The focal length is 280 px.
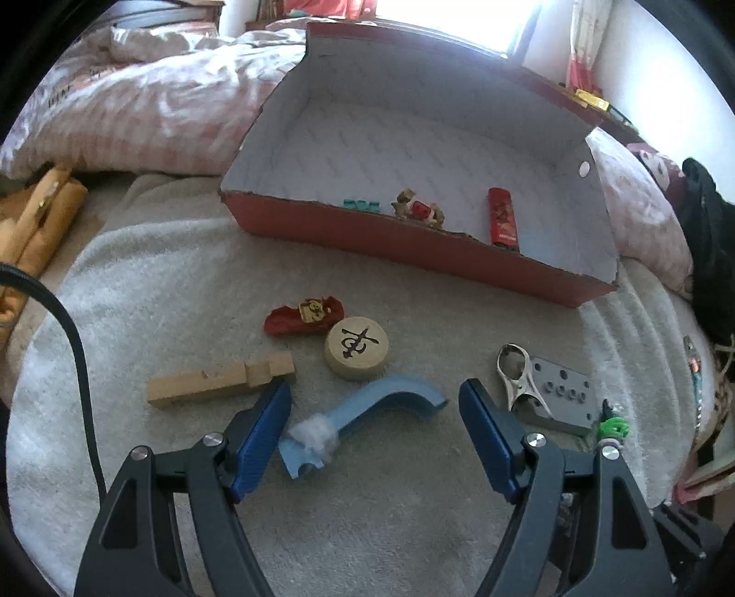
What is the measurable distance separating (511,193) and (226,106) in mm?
284

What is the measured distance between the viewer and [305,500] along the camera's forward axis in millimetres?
95

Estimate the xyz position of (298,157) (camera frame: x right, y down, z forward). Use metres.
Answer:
(-0.061, -0.122, 0.199)

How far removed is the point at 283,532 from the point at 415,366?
0.339 feet

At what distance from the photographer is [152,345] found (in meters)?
0.120

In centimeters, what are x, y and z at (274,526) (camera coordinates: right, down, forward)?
(-4.1, 9.0, 8.5)

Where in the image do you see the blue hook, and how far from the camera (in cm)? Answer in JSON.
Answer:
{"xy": [358, 404], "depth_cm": 10.6}

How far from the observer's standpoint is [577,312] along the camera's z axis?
0.192m

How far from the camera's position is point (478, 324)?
16.6cm

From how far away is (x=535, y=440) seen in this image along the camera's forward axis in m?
0.070

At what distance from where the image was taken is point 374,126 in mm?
217

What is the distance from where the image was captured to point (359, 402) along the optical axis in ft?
0.351

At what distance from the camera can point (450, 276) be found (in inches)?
7.29

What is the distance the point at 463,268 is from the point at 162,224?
0.747ft

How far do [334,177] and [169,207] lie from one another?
0.150 m

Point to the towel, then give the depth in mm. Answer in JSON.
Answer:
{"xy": [184, 285], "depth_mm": 147}

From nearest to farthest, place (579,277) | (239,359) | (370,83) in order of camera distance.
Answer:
1. (239,359)
2. (579,277)
3. (370,83)

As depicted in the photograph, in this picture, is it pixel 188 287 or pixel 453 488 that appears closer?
pixel 453 488

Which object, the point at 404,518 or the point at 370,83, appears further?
the point at 370,83
